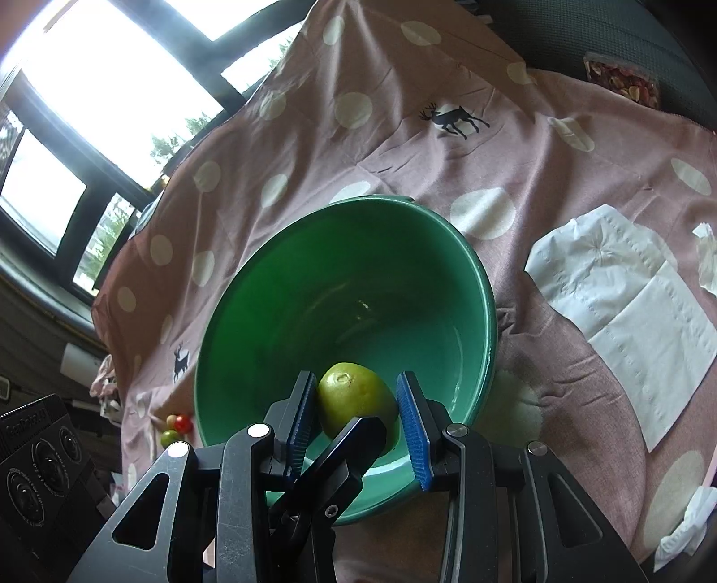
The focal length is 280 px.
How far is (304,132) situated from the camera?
0.415 metres

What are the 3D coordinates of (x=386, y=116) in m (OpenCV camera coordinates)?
(0.045, -0.293, 0.349)

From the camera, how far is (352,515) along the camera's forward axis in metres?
0.096

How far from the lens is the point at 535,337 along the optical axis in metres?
0.150

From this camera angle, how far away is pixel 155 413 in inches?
13.13

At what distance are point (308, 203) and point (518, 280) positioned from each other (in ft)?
1.058

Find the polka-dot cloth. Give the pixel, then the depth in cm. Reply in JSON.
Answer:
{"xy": [559, 170], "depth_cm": 19.2}

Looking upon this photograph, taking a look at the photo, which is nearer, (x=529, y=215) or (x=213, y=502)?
(x=213, y=502)

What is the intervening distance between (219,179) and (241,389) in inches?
17.61

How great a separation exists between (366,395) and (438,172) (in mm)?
263

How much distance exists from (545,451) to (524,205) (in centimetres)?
19.5

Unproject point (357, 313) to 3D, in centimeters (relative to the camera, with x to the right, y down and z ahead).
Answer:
(0.0, 0.5, 23.3)

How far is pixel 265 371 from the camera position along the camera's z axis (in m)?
0.232

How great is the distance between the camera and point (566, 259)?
0.157m

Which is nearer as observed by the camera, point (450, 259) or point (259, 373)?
point (450, 259)

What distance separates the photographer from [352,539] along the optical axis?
142 millimetres

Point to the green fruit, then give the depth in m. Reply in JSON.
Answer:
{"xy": [356, 406], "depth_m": 0.104}

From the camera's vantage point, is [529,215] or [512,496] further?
[529,215]

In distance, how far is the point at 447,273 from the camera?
16.2cm
